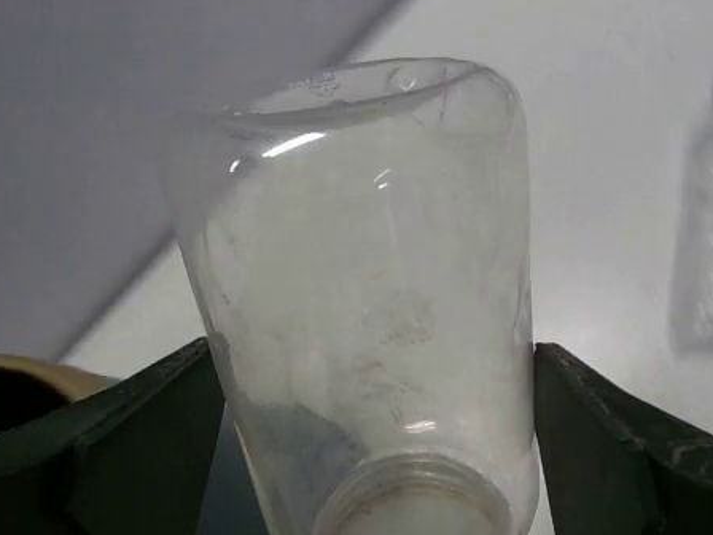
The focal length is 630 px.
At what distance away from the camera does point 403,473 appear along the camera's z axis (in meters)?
0.145

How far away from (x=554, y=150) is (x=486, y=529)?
422 mm

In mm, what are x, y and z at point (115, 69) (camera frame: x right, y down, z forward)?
(-180, -149, 485)

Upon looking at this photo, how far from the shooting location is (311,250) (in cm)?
14.9

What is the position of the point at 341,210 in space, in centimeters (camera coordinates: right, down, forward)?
(-0.3, -1.3, 15.0)

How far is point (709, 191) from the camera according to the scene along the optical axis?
0.456 m

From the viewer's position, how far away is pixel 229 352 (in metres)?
0.152

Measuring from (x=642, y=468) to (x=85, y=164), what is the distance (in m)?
0.522

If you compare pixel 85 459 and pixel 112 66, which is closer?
pixel 85 459

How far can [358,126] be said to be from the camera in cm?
15.3

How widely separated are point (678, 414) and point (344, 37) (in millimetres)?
445

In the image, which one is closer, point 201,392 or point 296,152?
point 201,392

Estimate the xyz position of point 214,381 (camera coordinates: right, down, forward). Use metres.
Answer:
(-0.031, 0.025, 0.140)

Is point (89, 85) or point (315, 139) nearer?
point (315, 139)

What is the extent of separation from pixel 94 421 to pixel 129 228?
1.726 feet

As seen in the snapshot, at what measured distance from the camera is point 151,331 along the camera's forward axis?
23.86 inches

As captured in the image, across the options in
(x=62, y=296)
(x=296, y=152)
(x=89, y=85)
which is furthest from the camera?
(x=62, y=296)

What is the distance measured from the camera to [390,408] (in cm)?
14.6

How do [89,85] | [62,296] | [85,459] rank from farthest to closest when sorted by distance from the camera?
[62,296]
[89,85]
[85,459]

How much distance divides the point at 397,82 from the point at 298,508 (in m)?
0.107

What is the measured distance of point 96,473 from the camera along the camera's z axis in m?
0.089

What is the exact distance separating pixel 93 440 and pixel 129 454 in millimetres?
12

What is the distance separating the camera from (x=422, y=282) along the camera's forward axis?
0.153 meters
